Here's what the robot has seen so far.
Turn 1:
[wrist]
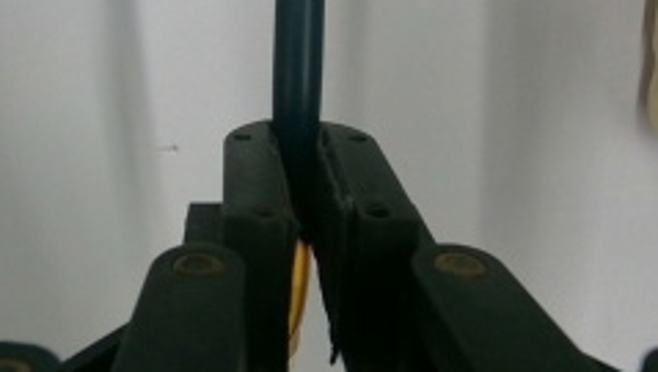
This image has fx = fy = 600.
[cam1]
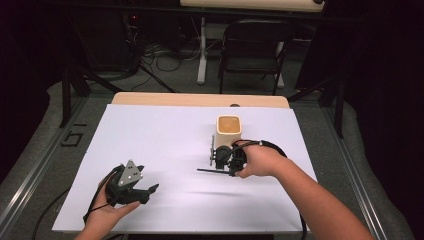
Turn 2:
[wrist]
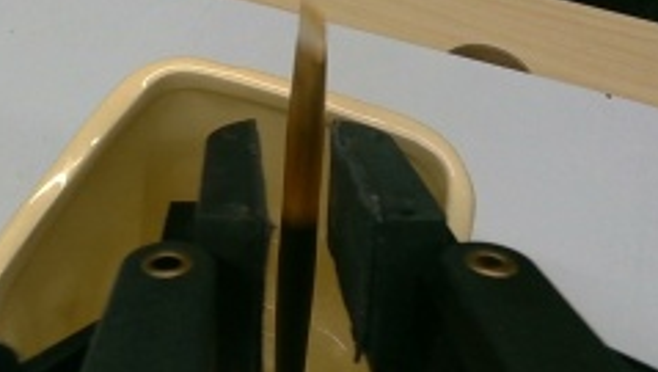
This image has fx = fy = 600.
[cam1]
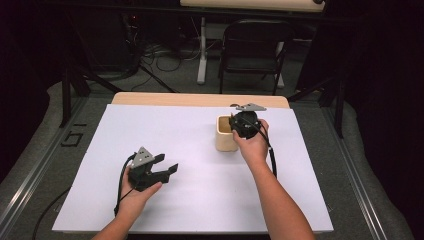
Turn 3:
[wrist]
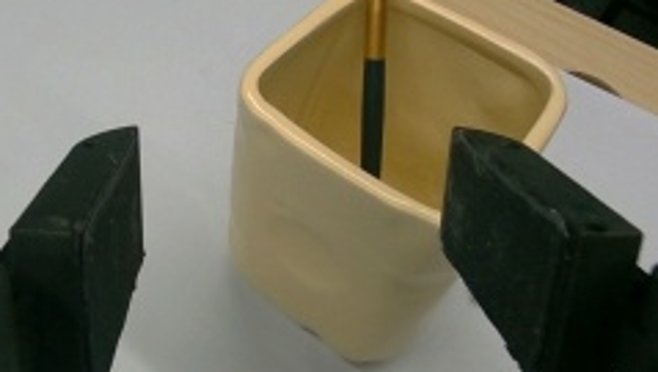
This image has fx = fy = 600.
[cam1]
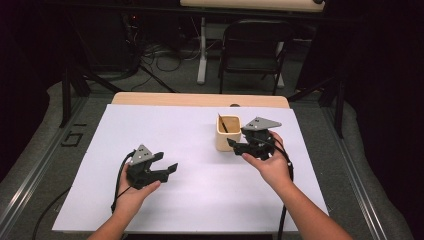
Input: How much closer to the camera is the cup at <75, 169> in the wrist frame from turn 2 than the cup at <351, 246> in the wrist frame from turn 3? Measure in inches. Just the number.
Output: 2.4
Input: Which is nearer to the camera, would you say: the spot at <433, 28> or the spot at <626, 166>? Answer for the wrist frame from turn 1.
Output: spot at <433, 28>
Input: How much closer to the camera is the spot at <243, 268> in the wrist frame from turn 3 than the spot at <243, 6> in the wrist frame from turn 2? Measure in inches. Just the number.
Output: 2.8
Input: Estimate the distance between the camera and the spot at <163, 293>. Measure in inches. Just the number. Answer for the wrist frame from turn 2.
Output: 2.5
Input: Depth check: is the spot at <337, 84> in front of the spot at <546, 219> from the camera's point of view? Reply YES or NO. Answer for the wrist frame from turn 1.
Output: YES
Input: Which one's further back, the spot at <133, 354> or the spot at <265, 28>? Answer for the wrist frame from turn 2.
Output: spot at <265, 28>
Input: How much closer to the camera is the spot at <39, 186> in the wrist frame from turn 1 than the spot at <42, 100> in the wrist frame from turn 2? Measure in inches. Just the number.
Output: 3.8
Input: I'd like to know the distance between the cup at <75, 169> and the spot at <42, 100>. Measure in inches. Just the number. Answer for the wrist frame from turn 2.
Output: 6.8
